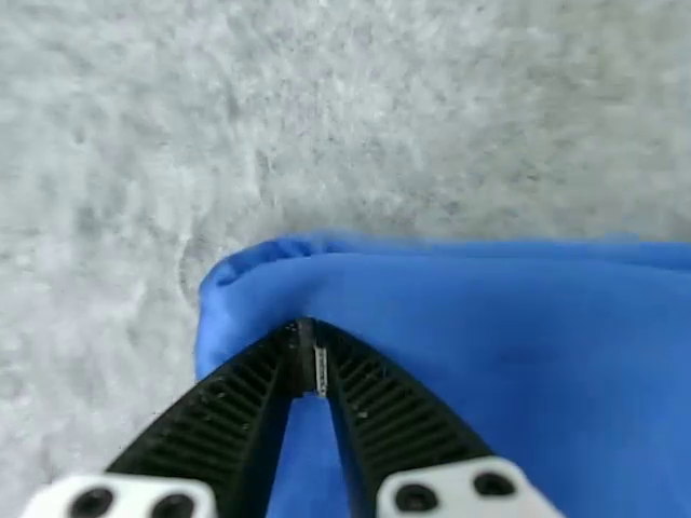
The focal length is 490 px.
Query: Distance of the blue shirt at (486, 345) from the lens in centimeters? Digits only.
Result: 13
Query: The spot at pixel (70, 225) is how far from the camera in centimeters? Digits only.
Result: 13
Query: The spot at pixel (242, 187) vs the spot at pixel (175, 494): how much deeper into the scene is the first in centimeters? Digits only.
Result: 6
